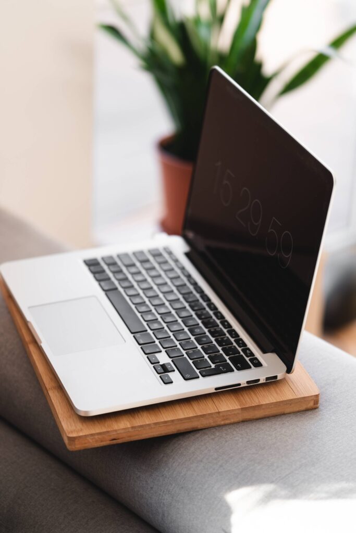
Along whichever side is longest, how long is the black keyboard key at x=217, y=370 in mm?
About 31 mm.
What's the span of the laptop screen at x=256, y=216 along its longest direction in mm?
About 312 mm.
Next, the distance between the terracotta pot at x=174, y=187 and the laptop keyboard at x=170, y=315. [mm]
About 805 mm.
